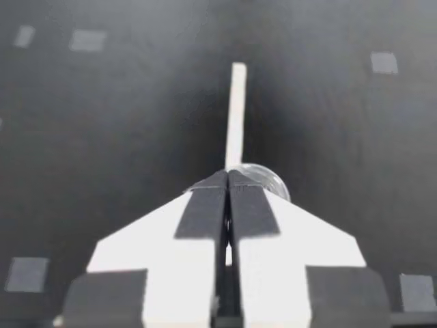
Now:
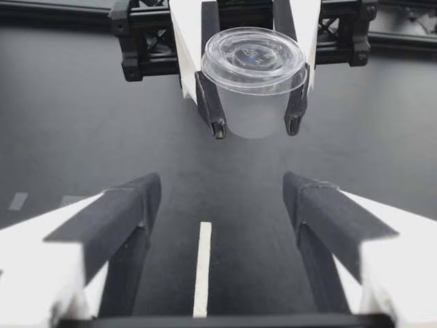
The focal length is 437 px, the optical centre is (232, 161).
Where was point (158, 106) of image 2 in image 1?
out of view
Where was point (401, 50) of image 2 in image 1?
out of view
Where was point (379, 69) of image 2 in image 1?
out of view
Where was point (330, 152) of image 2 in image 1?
out of view
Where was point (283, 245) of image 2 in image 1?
[327, 90]
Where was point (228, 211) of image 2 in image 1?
[264, 49]
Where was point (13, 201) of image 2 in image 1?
[19, 36]
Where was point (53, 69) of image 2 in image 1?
out of view
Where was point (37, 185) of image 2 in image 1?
[42, 16]
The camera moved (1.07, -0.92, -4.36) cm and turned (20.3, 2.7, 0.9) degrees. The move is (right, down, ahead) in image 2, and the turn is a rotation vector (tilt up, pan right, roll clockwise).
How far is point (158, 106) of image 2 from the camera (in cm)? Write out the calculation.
Match in image 1: out of view, so can't triangulate
Estimated depth ~ 46.2 cm
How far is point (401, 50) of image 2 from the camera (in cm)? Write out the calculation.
Match in image 1: out of view, so can't triangulate
Estimated depth ~ 59.0 cm
